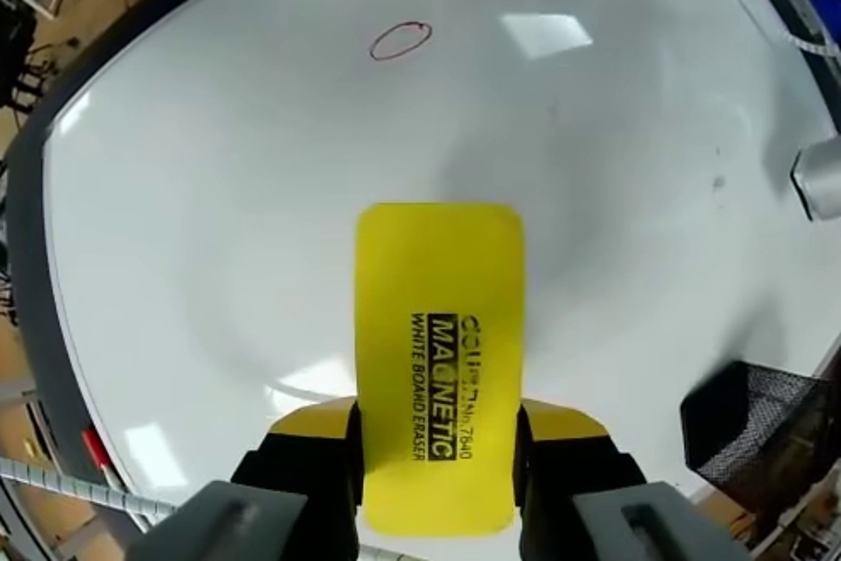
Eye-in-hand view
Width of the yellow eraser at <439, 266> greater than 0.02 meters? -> yes
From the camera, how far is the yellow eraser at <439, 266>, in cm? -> approximately 9.9 centimeters
